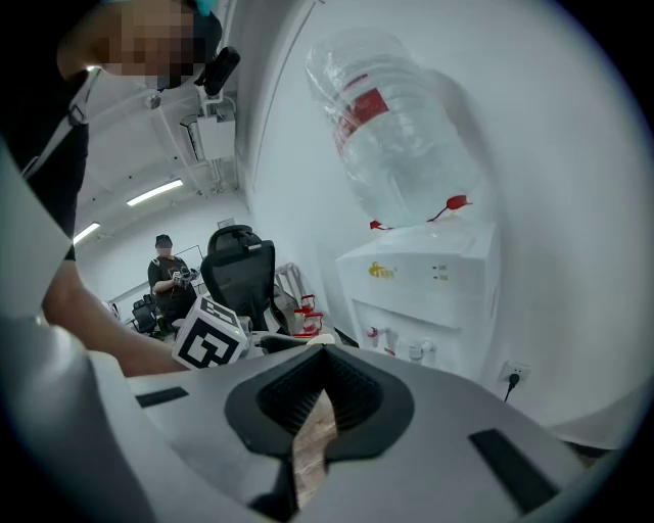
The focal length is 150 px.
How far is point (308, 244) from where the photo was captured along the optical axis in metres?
1.09

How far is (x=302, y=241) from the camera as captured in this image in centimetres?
114.4

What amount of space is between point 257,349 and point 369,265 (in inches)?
8.20

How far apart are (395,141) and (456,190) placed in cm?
12.0

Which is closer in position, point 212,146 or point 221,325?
point 221,325

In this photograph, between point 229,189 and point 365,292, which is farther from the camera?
point 229,189

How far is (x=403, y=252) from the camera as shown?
18.5 centimetres

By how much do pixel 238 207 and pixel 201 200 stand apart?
0.98 meters

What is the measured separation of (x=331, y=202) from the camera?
0.70 meters

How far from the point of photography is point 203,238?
3.12m

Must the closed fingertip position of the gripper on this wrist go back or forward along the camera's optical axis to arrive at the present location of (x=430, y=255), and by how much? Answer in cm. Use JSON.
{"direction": "forward", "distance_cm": 4.8}

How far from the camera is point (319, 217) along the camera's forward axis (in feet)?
2.74

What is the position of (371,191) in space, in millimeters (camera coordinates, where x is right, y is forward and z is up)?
(83, 266, 137)

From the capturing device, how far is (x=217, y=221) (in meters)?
3.22

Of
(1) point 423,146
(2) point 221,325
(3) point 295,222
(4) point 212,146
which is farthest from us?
(4) point 212,146

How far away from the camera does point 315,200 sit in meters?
0.80

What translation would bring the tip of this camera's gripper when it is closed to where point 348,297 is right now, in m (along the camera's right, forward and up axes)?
(0.057, 0.242, -0.024)

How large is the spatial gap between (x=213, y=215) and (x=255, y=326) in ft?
12.41

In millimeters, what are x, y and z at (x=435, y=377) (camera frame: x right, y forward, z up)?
(52, 55, -54)

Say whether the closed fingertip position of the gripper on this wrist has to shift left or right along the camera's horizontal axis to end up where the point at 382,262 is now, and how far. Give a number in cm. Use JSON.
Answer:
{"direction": "right", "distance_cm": 8.9}

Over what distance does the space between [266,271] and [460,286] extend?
2.675 feet

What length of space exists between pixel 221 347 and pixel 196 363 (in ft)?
0.11

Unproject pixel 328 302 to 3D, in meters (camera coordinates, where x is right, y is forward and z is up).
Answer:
(0.011, 1.162, -0.295)

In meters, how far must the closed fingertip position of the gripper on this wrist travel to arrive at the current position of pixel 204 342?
0.11

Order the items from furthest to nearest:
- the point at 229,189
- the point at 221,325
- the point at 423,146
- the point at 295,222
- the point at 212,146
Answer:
the point at 229,189 → the point at 212,146 → the point at 295,222 → the point at 423,146 → the point at 221,325

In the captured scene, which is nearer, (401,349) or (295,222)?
(401,349)

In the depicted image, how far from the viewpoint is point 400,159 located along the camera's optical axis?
0.637 feet
